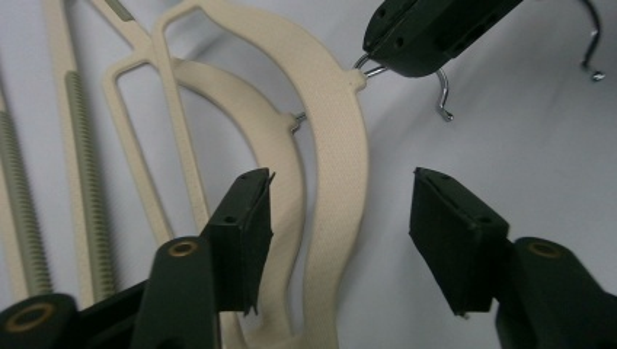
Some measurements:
(1) In this image, which is closer: the spot at (x=345, y=290) or the spot at (x=473, y=58)?
Solution: The nearer one is the spot at (x=345, y=290).
(2) How far away does the spot at (x=204, y=96) sit from the point where this was shot? Answer in millimetres.
Solution: It's about 156 millimeters away.
(3) dist the spot at (x=204, y=96) to the spot at (x=35, y=54)? Answer in millimetres.
Solution: About 101 millimeters.
(4) How far is the spot at (x=473, y=58) located from the spot at (x=543, y=74)? Answer in millimetres.
Solution: 33 millimeters or so.
(5) Check: the spot at (x=2, y=204) nearer than 250 millimeters to camera? Return a boolean.
Solution: true
(6) In this picture, how far from the camera is the spot at (x=488, y=256)? Answer in millimetres.
Solution: Depth: 66 millimeters.
